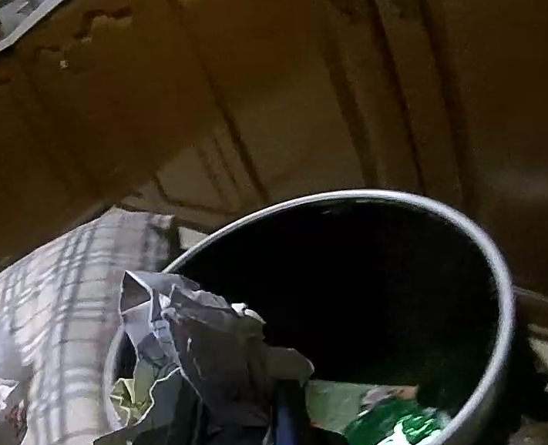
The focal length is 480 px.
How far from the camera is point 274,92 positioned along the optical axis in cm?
77.4

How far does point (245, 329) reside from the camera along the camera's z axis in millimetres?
115

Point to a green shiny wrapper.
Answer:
(395, 430)

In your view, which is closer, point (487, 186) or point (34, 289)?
point (34, 289)

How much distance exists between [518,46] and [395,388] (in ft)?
1.291

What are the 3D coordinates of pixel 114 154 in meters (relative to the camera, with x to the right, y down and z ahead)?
(-0.485, -0.216, 1.407)

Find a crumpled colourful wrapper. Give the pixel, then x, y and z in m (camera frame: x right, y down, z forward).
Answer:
(206, 342), at (-0.016, 0.028, 0.107)

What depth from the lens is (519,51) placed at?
46.5 cm

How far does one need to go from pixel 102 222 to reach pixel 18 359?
7.41 inches

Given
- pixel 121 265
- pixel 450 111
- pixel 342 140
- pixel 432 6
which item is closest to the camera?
pixel 121 265

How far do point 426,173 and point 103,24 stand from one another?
766mm

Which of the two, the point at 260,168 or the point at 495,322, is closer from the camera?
the point at 495,322

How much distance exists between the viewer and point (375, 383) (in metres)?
0.340

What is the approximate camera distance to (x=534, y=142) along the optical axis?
0.520 meters

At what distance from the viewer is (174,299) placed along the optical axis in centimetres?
11.8

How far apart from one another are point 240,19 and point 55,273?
506 millimetres

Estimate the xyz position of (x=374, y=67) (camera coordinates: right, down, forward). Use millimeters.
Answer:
(135, -209, 609)

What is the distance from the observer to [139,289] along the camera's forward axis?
0.410 ft

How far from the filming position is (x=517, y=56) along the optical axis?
47.0 cm
